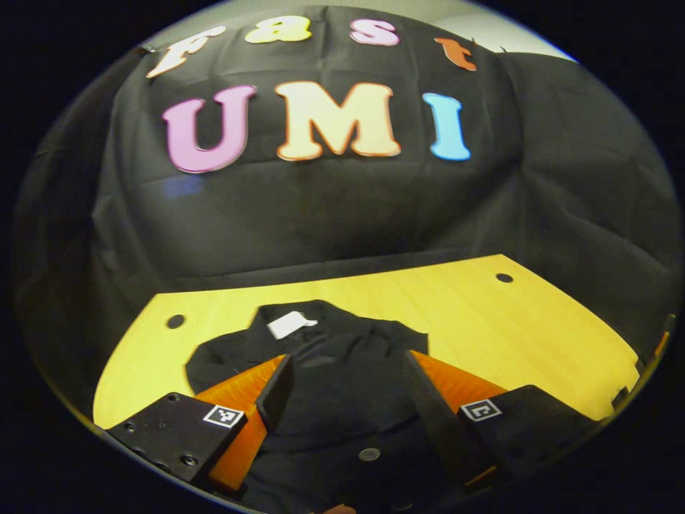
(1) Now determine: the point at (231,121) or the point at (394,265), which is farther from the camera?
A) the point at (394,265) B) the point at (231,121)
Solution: A
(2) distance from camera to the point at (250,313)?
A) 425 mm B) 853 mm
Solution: A
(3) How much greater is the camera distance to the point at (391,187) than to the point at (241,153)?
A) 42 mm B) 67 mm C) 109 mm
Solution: C
